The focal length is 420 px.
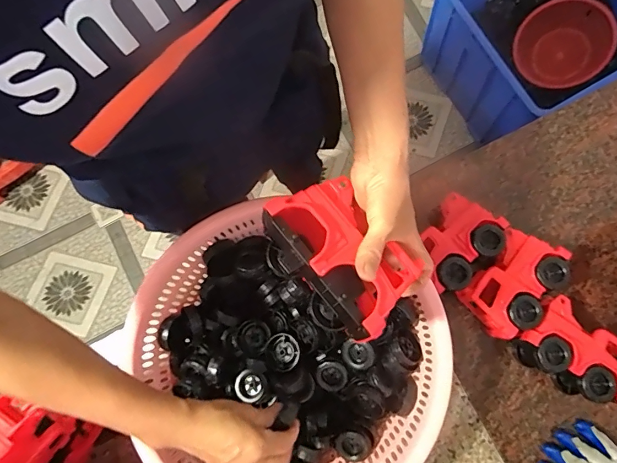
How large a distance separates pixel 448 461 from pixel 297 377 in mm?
270

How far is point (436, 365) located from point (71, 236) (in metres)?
1.246

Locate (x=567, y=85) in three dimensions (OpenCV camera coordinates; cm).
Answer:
(82.6, -46.4, 128.4)

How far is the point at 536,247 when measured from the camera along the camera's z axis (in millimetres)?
578

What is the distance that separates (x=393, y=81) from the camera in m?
0.363

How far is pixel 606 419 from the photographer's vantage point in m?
0.610

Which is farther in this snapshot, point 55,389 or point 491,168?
point 491,168

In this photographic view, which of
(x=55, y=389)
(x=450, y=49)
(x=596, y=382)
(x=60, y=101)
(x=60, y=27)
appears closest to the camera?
(x=60, y=27)

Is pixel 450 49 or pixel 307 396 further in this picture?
pixel 450 49

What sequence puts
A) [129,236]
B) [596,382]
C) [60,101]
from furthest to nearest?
1. [129,236]
2. [596,382]
3. [60,101]

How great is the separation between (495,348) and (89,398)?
0.541 m

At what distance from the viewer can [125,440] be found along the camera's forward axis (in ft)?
2.108

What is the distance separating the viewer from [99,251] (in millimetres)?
1350

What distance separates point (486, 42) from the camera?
103.9 cm

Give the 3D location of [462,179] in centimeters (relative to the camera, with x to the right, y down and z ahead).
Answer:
(25.5, -8.6, 67.7)

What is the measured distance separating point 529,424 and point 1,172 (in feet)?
4.842

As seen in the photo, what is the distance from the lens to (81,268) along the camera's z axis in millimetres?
1333

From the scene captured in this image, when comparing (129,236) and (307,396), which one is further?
(129,236)

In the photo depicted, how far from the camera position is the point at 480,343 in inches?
24.85

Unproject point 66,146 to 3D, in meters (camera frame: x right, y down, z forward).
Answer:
(-0.136, -0.048, 0.247)

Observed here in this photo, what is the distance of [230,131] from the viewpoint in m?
0.349

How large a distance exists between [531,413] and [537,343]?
140 mm

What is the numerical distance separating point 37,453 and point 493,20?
5.034ft
